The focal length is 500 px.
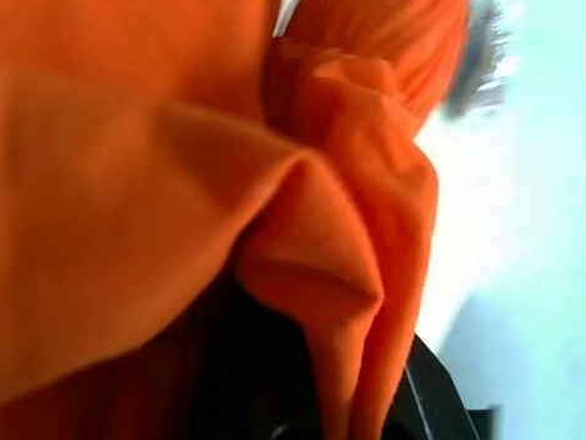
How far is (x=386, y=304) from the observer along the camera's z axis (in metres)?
0.061

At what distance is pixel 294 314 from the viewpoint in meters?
0.061

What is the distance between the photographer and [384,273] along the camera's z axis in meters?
0.062

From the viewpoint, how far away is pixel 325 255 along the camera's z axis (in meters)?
0.061

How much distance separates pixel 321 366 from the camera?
59mm

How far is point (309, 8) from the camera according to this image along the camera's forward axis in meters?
0.102

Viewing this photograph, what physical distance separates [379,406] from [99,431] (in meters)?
0.038

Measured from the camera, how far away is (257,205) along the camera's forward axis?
0.206ft

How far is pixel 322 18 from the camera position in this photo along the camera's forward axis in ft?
0.328

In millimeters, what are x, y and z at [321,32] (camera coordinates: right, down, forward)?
(5, -37, 99)

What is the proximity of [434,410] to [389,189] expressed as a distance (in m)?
0.027

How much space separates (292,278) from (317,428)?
0.057 feet

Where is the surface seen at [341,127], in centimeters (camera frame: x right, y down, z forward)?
(0.7, -1.3, 7.3)

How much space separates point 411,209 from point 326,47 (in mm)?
46

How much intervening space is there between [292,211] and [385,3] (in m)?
0.059

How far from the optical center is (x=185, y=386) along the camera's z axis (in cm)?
6.5

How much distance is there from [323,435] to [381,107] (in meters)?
0.047

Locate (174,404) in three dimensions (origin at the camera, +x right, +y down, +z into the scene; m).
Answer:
(-0.016, 0.025, 0.065)
